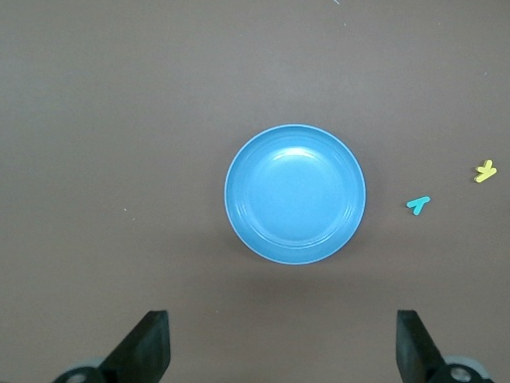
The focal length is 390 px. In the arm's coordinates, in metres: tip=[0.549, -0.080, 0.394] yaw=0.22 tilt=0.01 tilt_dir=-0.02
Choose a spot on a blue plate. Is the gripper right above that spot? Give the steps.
Blue plate: pixel (295, 197)
Spot straight below the gripper: (299, 191)
Gap right in the image ≈ -0.006 m
Gap up in the image ≈ -0.009 m
Image right, in the arm's axes = (cos(yaw), sin(yaw)) = (cos(0.22), sin(0.22)) = (0.976, 0.218)
Image up, in the arm's axes = (-sin(yaw), cos(yaw)) = (-0.218, 0.976)
Move = gap right * image right + gap up * image up = -0.006 * (0.976, 0.218) + (-0.009) * (-0.218, 0.976) = (-0.004, -0.010) m
New position = tip + move = (0.549, -0.080) + (-0.004, -0.010) = (0.545, -0.090) m
Distance to move = sqrt((-0.004)^2 + (-0.010)^2) = 0.011 m
Lined up (within 0.02 m)? 0.011 < 0.02, so yes
